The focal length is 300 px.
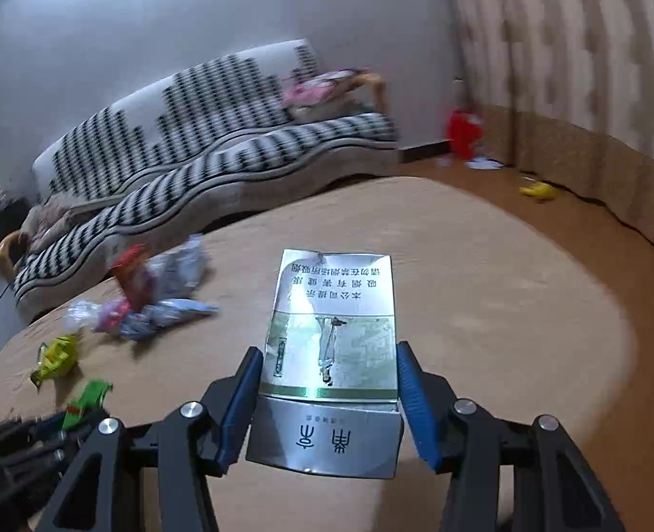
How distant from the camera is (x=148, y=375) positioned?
267 millimetres

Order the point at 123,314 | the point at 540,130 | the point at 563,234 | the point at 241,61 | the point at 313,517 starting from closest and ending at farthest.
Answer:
the point at 313,517 < the point at 123,314 < the point at 563,234 < the point at 241,61 < the point at 540,130

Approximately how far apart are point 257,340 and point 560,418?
0.937 ft

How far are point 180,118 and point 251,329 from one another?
1.272 meters

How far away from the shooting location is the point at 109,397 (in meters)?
0.246

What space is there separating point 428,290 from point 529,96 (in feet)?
5.856

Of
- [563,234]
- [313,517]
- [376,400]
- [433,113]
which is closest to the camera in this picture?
[376,400]

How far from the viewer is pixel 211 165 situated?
88.1 centimetres

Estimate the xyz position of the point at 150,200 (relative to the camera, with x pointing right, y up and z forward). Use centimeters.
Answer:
(-56.1, 21.6, 80.2)

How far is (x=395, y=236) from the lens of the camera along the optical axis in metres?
0.385

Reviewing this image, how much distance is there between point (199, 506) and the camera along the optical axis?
0.126 feet

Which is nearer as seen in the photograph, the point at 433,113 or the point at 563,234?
the point at 563,234

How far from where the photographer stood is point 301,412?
95 mm

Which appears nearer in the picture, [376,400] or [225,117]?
[376,400]

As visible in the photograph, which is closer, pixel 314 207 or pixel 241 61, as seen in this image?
pixel 314 207

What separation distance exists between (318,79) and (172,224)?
825 mm

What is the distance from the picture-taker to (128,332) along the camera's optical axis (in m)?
0.301

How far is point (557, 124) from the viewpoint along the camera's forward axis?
1144 millimetres

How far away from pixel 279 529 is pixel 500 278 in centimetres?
30.9

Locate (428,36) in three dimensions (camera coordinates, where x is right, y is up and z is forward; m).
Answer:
(0.685, 1.578, 1.478)

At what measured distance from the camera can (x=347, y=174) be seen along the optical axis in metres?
0.951

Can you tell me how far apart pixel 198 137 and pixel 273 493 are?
4.490 ft

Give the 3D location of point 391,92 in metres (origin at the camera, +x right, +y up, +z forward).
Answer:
(0.405, 1.115, 1.623)
